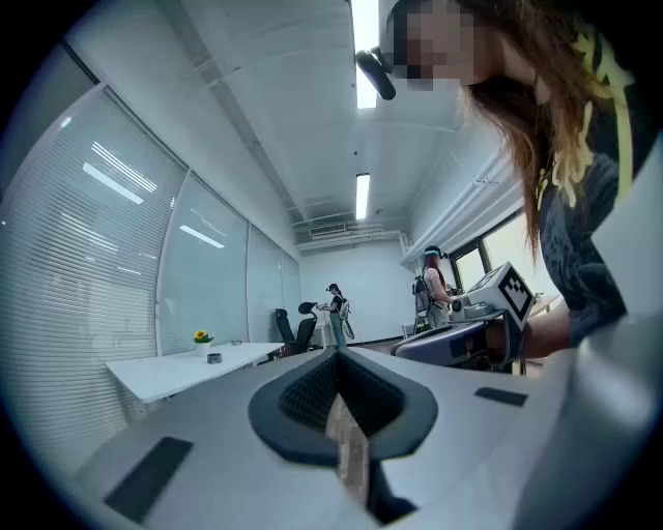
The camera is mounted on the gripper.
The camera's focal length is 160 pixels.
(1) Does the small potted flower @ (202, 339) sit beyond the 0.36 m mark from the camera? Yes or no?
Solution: Yes
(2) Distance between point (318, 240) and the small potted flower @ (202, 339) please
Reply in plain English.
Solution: As the crow flies, point (318, 240) to the small potted flower @ (202, 339) is 3.43 m.
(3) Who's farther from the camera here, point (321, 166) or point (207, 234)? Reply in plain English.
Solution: Depth comparison of point (321, 166) and point (207, 234): the farther is point (321, 166).
